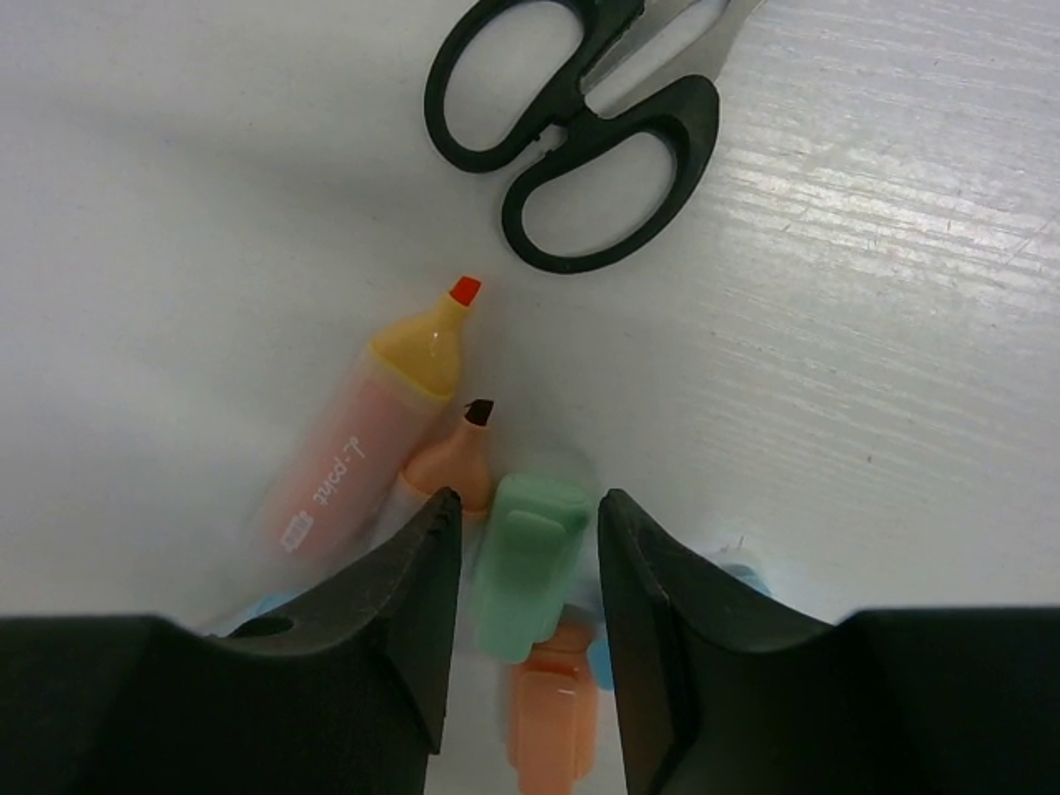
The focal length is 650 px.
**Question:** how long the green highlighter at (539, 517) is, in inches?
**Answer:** Approximately 1.8 inches.

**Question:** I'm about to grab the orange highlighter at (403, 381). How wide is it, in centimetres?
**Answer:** About 2.2 centimetres across.

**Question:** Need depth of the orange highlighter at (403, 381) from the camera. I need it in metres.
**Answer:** It's 0.147 metres away.

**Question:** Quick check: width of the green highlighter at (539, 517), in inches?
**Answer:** About 0.9 inches across.

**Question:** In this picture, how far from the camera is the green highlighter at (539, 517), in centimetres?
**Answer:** Roughly 14.8 centimetres from the viewpoint.

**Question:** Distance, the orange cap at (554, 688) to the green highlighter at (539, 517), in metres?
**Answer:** It comes to 0.045 metres.

